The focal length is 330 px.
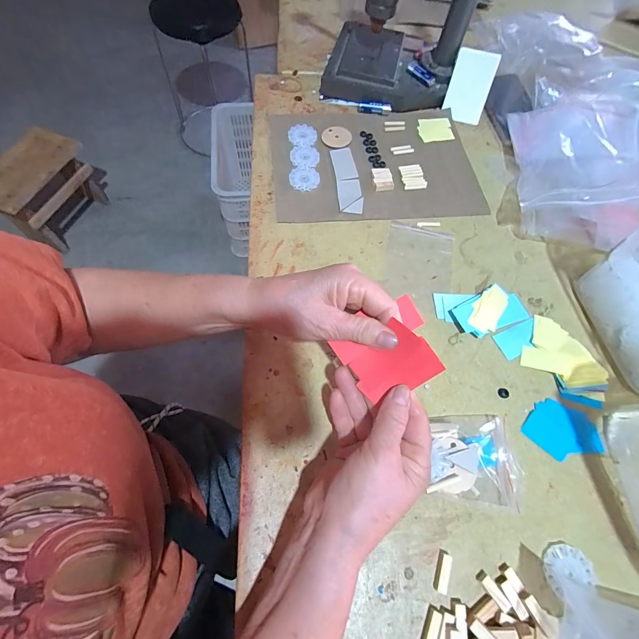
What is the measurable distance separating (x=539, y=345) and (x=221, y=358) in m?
0.927

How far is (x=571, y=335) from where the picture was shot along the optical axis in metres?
0.367

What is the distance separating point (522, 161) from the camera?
455mm

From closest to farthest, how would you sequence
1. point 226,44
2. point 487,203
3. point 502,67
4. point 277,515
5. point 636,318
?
1. point 277,515
2. point 636,318
3. point 487,203
4. point 502,67
5. point 226,44

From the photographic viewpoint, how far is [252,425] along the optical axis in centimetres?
30.3

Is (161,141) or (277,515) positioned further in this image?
(161,141)

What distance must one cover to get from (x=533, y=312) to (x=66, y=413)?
45.1cm

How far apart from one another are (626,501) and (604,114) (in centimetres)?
47.2

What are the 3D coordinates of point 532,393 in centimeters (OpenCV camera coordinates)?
(21.6, 7.5, 33.7)

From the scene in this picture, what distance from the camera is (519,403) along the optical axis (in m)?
0.333

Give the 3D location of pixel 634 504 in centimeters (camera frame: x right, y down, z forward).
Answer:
(28.3, 16.6, 29.8)

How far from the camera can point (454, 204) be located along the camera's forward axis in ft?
1.438

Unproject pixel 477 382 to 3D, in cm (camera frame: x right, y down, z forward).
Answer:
(16.2, 6.4, 34.0)

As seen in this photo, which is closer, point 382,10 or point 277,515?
point 277,515

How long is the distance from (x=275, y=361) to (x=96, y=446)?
0.157 m

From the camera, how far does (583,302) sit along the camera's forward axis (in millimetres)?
385

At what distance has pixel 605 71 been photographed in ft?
1.531

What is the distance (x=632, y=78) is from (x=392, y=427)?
0.596 metres

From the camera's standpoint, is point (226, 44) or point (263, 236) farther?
point (226, 44)

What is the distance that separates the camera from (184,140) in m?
1.512

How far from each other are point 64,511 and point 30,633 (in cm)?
6.0

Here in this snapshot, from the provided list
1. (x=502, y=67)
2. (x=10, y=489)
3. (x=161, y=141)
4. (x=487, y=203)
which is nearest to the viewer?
(x=10, y=489)

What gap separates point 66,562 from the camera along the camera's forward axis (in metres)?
0.209
